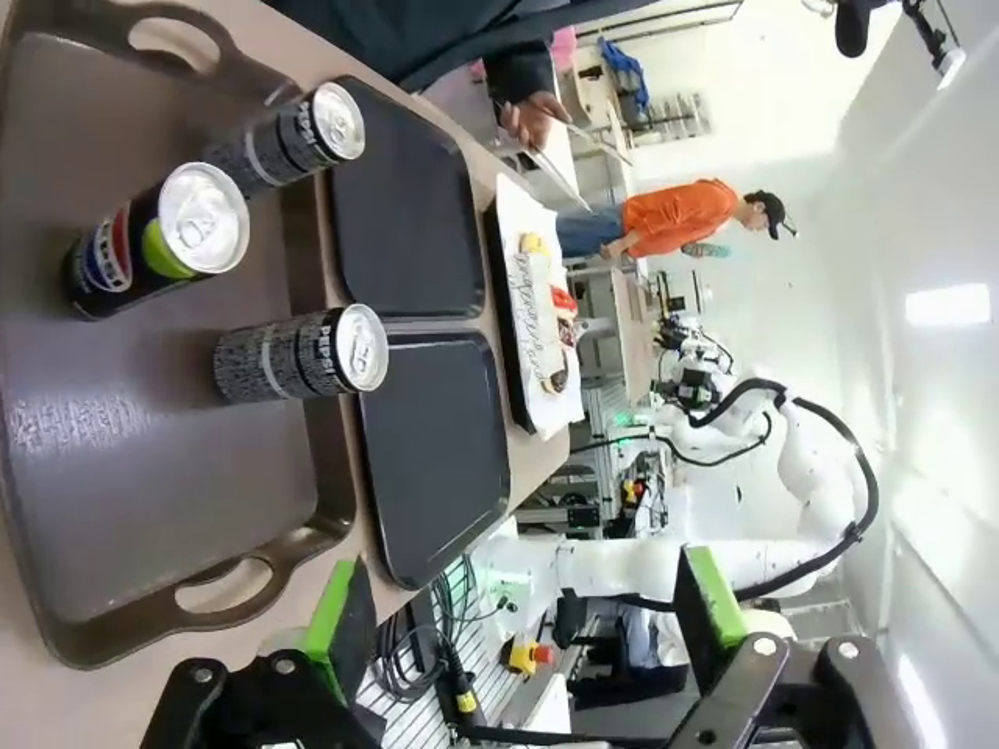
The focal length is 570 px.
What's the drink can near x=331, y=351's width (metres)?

0.046 m

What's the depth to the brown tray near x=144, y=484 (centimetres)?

29.1 cm

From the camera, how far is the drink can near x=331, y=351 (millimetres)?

305 mm

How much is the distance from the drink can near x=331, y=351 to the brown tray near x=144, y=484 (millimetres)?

144 mm

